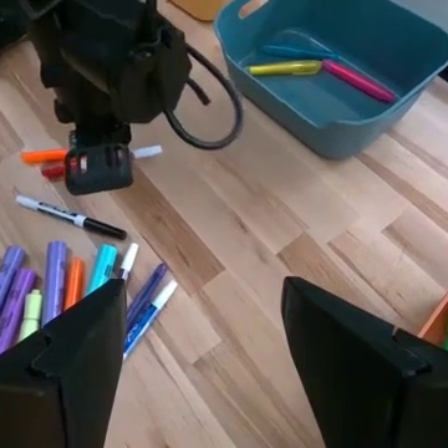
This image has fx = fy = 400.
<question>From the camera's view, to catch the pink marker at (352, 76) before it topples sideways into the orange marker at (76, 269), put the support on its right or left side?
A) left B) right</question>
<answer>A</answer>
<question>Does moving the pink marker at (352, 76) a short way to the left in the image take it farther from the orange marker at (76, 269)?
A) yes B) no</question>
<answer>B</answer>
